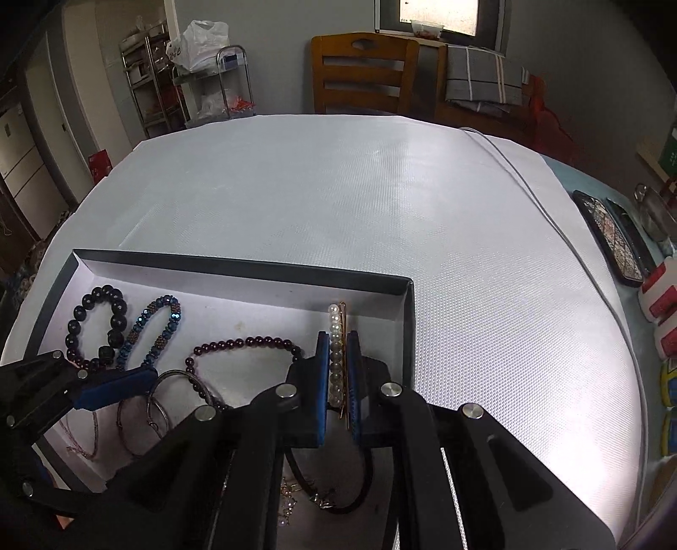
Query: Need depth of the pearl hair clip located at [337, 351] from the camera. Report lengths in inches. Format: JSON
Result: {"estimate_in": 5}
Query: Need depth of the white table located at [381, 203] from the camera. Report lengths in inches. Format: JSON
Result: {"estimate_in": 9}
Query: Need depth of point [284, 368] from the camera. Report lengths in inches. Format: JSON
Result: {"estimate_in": 5}
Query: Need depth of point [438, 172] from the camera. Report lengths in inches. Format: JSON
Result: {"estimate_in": 10}
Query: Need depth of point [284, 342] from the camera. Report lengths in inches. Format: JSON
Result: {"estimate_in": 6}
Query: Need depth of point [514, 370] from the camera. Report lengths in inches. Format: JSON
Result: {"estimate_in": 5}
